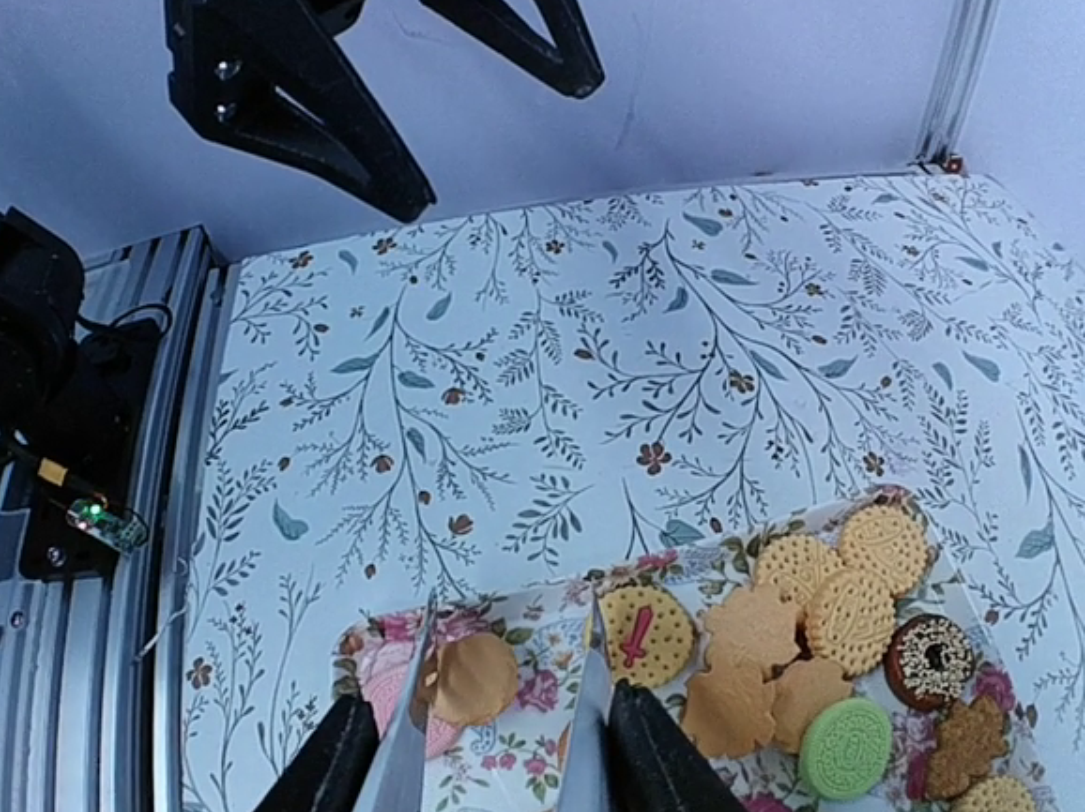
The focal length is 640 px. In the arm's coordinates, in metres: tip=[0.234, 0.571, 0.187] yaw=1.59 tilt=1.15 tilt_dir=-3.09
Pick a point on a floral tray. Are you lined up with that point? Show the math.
Floral tray: pixel (494, 779)
Going straight down, the gripper lands at: (530, 795)
Offset right in the picture ≈ -0.015 m
Offset up in the picture ≈ 0.007 m
Picture right, in the arm's axes = (cos(yaw), sin(yaw)) = (cos(1.59), sin(1.59)) = (-0.019, 1.000)
Picture up, in the arm's axes = (-sin(yaw), cos(yaw)) = (-1.000, -0.019)
Move = offset right × picture right + offset up × picture up = -0.015 × (-0.019, 1.000) + 0.007 × (-1.000, -0.019) = (-0.007, -0.015) m
New position = tip + move = (0.234, 0.571) + (-0.007, -0.015) = (0.227, 0.556) m
Length of the move = √((-0.007)² + (-0.015)²) = 0.017 m
Lined up (within 0.02 m)? 0.017 < 0.02, so yes
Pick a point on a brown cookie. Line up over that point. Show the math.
Brown cookie: pixel (969, 737)
Going straight down, the gripper lands at: (530, 795)
Offset right in the picture ≈ 0.194 m
Offset up in the picture ≈ -0.012 m, ignoring height (the point only appears above the landing spot because of the viewpoint)
Picture right, in the arm's axes = (cos(yaw), sin(yaw)) = (cos(1.59), sin(1.59)) = (-0.019, 1.000)
Picture up, in the arm's axes = (-sin(yaw), cos(yaw)) = (-1.000, -0.019)
Move = offset right × picture right + offset up × picture up = 0.194 × (-0.019, 1.000) + (-0.012) × (-1.000, -0.019) = (0.008, 0.194) m
New position = tip + move = (0.234, 0.571) + (0.008, 0.194) = (0.242, 0.765) m
Length of the move = √(0.008² + 0.194²) = 0.194 m
Lined up before moving (within 0.02 m)? 0.194 ≥ 0.02, so no
